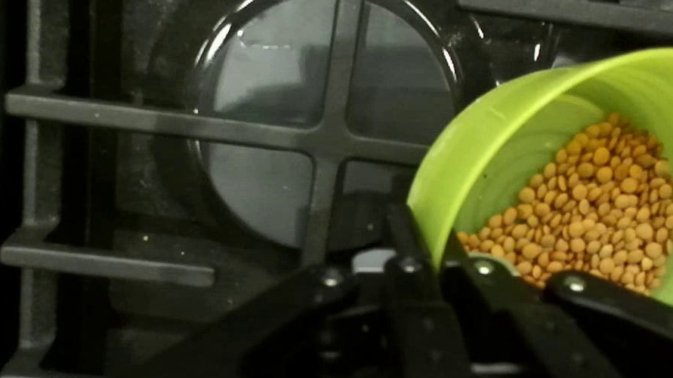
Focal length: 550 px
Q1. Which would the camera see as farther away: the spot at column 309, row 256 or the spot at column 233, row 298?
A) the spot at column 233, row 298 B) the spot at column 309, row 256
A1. A

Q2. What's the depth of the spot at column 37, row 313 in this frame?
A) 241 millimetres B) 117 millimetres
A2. A

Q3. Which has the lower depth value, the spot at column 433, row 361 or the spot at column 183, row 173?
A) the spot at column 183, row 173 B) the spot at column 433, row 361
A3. B

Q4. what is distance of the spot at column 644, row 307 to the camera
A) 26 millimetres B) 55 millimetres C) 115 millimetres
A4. C

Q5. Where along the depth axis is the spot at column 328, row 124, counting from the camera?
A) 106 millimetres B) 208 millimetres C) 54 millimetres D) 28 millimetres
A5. B

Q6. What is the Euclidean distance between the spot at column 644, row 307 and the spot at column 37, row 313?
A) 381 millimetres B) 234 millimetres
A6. B

